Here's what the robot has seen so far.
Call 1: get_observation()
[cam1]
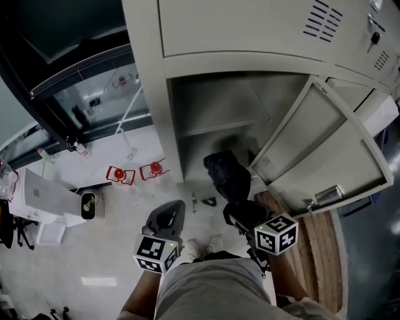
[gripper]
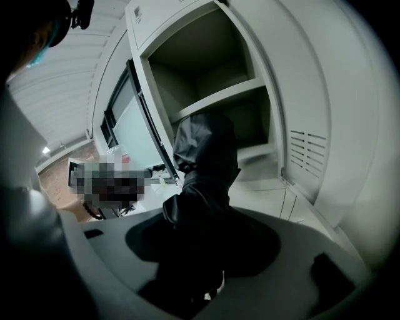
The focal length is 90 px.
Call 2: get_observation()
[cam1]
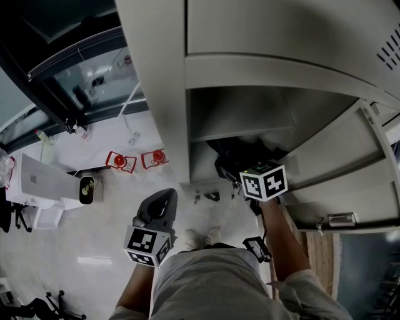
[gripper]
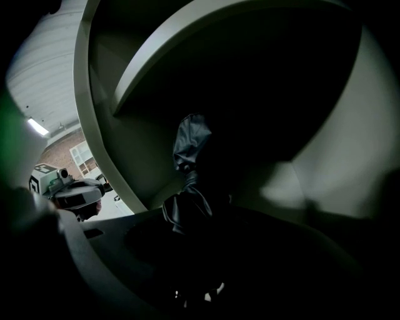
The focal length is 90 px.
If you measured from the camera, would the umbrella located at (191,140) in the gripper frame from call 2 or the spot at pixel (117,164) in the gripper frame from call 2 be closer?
The umbrella located at (191,140) in the gripper frame from call 2.

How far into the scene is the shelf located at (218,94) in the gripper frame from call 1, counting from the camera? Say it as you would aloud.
Seven inches.

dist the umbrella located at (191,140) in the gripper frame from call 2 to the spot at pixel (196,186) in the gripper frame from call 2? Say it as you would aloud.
Two inches.

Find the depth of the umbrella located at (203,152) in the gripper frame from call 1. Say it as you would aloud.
Four inches.

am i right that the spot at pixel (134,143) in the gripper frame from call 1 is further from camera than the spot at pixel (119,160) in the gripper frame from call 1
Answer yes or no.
Yes.

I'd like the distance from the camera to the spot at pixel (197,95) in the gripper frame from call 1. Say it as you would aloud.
Twenty inches.

